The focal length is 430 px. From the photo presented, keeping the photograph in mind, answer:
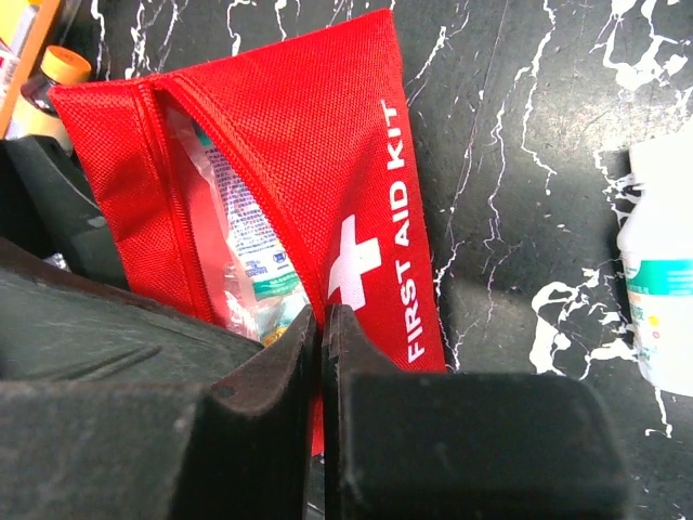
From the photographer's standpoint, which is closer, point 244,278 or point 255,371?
point 255,371

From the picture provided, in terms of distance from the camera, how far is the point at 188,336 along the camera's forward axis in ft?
0.413

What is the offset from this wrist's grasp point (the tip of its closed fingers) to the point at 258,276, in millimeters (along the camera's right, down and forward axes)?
(-26, -12, 12)

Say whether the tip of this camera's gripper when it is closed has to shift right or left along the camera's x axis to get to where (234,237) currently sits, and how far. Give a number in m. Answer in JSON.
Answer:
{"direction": "left", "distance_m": 0.034}

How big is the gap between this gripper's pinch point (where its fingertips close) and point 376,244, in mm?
35

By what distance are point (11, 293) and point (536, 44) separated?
227 mm

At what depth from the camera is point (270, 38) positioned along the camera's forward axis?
260 mm

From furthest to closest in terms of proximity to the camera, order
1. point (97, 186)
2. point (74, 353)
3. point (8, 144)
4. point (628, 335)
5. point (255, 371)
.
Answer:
point (628, 335) → point (8, 144) → point (97, 186) → point (74, 353) → point (255, 371)

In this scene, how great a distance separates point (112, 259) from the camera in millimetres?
182

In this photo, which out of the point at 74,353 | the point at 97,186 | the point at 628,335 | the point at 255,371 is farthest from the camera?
the point at 628,335

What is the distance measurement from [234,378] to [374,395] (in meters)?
0.053

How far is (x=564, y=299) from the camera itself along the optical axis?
0.700 feet

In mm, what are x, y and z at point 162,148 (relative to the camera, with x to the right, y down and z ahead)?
(-60, -38, 139)

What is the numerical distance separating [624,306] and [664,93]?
0.096 metres

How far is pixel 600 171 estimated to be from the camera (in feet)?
0.645

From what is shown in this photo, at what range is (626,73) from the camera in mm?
185

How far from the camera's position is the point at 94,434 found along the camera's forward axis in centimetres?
3.1

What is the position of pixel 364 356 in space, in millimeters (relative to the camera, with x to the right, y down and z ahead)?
(4, 20, 94)

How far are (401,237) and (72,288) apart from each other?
0.382 feet

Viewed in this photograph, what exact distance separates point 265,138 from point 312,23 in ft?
0.520

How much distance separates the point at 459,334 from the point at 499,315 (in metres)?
0.025

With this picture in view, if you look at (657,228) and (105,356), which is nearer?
(105,356)

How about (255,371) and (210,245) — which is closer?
(255,371)

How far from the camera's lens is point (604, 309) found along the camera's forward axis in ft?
0.676

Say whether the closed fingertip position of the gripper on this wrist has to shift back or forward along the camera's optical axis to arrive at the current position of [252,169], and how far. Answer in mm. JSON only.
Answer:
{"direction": "back", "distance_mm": 29}

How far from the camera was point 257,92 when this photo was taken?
13.1 centimetres

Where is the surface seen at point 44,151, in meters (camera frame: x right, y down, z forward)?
(-0.123, -0.046, 0.172)
